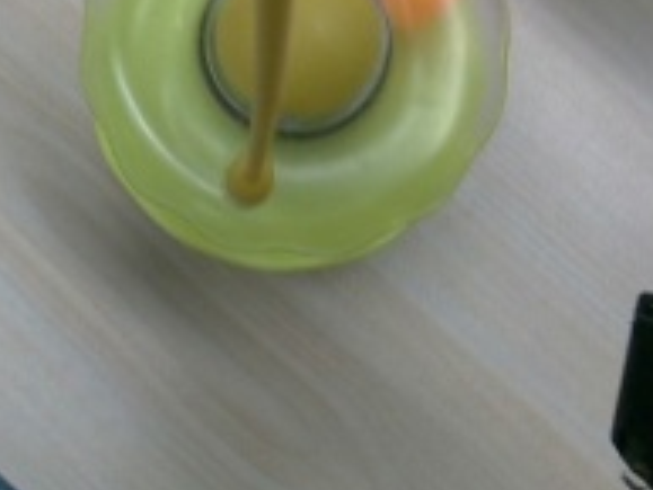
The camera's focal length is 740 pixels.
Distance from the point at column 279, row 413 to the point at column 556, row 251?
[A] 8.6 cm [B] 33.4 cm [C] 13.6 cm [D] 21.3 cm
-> A
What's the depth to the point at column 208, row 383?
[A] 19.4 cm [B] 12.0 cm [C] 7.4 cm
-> A
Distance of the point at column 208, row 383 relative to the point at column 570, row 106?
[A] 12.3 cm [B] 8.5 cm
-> A
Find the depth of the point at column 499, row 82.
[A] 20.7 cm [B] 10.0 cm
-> A
